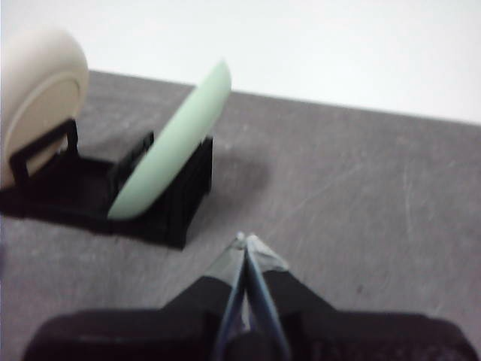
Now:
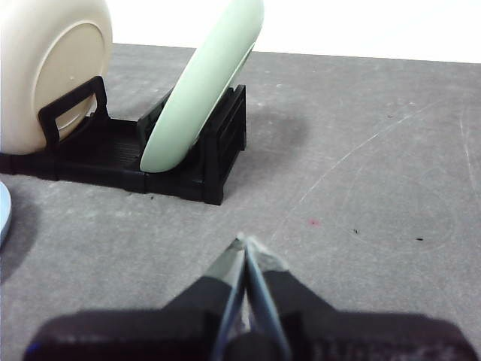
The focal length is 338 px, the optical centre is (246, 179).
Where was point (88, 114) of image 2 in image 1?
[58, 151]
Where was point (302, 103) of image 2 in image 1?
[266, 147]
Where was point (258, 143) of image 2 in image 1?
[222, 186]
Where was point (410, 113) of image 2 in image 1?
[362, 163]
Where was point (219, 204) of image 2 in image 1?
[182, 249]
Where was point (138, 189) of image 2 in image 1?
[103, 231]
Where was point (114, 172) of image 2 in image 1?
[81, 214]
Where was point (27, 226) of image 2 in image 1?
out of view
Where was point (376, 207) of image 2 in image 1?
[324, 256]
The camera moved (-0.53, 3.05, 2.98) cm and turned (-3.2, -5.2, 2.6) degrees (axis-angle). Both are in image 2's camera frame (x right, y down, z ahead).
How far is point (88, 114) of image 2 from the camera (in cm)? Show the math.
In image 1: (58, 151)
Lens distortion: small
With the camera's turn undone = (58, 151) rotated by (3.2, 5.2, -2.6) degrees = (94, 141)
Shift in y = 141 - 114 = 27 px
Pixels from centre = 141 - 179 = -38 px
Depth = (focal length · move down - pixels from centre · move ahead) / shift = (338 · 3.05 - (-38) · 2.98) / 27 = (1030.9 - (-113.24)) / 27 = 1144.14 / 27 = 42.4 cm
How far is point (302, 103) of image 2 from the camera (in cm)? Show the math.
In image 1: (266, 147)
Lens distortion: small
With the camera's turn undone = (266, 147) rotated by (3.2, 5.2, -2.6) degrees = (295, 126)
Shift in y = 126 - 103 = 23 px
Pixels from centre = 126 - 179 = -53 px
Depth = (focal length · move down - pixels from centre · move ahead) / shift = (338 · 3.05 - (-53) · 2.98) / 23 = (1030.9 - (-157.94)) / 23 = 1188.84 / 23 = 51.7 cm
